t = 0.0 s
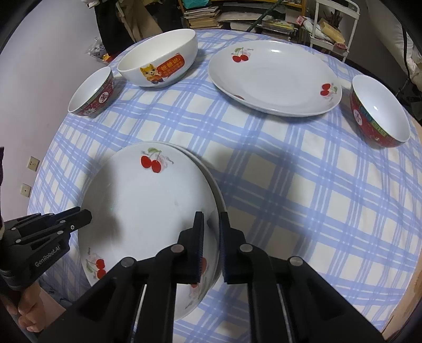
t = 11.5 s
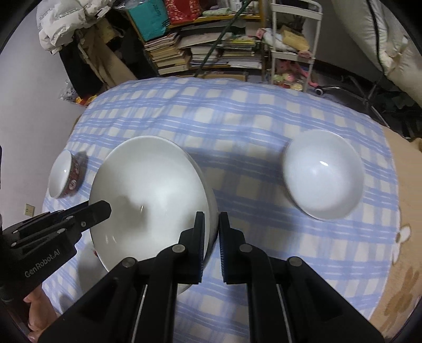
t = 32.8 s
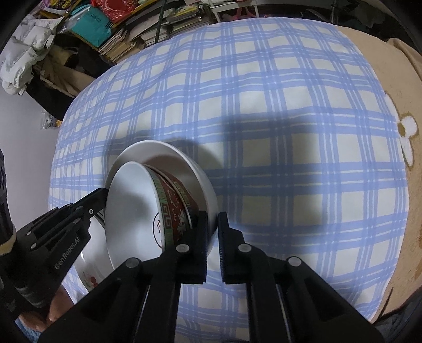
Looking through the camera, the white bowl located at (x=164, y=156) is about 6 in away.
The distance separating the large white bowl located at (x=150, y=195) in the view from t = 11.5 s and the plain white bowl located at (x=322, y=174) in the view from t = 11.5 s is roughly 9 in.
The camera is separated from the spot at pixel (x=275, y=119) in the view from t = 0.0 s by 7 in.
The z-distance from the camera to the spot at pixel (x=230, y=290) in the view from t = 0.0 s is 5 in.
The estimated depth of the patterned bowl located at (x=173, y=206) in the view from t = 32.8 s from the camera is 4 in.
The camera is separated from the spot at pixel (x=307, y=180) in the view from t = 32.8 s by 5 in.
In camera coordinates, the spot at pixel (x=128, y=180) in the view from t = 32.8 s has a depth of 6 in.
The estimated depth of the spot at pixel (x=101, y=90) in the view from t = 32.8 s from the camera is 11 in.
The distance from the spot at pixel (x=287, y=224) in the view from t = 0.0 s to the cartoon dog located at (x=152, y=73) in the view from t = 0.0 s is 9 in.
